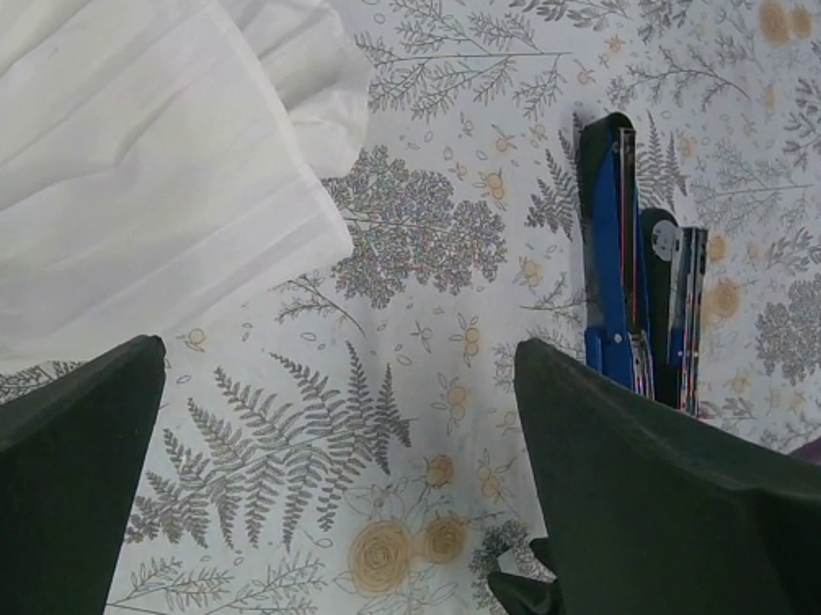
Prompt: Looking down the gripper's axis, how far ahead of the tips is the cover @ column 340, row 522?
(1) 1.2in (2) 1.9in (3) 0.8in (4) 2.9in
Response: (1)

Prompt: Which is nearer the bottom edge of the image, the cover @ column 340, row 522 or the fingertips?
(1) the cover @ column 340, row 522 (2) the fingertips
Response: (1)

